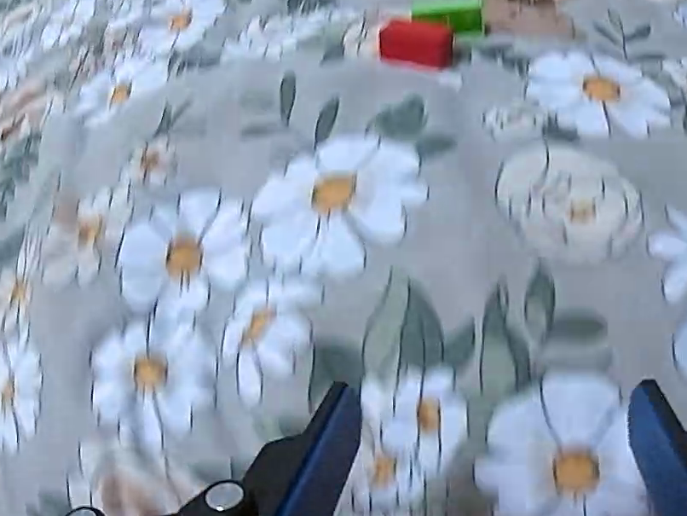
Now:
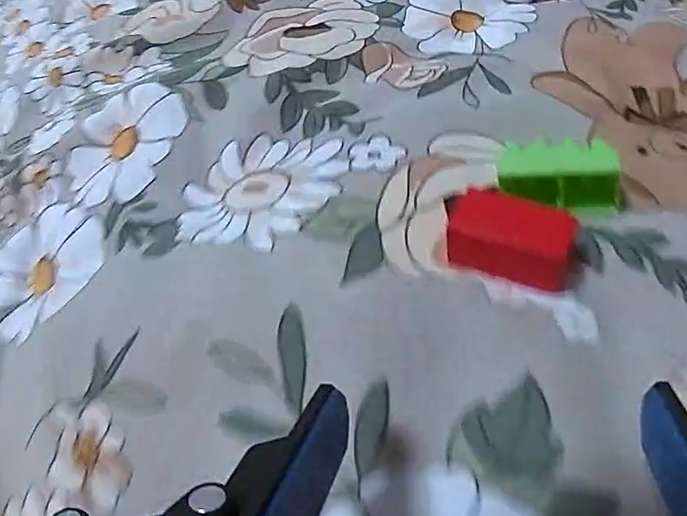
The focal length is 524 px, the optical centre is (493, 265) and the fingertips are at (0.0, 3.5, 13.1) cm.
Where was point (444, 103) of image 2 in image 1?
out of view
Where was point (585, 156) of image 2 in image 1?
[464, 2]
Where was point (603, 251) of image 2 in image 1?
[472, 53]
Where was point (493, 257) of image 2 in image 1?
[404, 49]
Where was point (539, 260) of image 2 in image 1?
[428, 48]
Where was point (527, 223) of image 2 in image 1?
[425, 34]
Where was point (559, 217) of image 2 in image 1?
[441, 28]
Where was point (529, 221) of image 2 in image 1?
[426, 33]
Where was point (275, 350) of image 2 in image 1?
[278, 94]
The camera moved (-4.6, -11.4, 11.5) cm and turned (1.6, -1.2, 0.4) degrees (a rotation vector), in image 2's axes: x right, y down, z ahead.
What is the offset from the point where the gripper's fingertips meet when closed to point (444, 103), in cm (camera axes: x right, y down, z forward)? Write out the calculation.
Match in image 1: out of view, so can't triangulate
Depth by eye ~ 23.3 cm
Right of the camera ~ -2.2 cm
Down from the camera ~ -7.4 cm
From the fingertips = (right, down, depth) - fingertips = (-2.2, -7.4, 23.3) - (0.0, 3.5, 13.1) = (-2.2, -10.9, 10.2) cm
Between the fingers? no
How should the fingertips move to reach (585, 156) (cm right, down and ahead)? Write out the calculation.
Match in image 1: (464, 2)
Lens distortion: too large to triangulate
Depth by eye ~ 18.3 cm
Right of the camera = (x - centre x) * depth / focal length = (585 - 493) * 18.3 / 524 = 3.2 cm
Down from the camera = (y - centre y) * depth / focal length = (156 - 265) * 18.3 / 524 = -3.8 cm
From the fingertips = (right, down, depth) - fingertips = (3.2, -3.8, 18.3) - (0.0, 3.5, 13.1) = (3.2, -7.3, 5.2) cm
Between the fingers? no
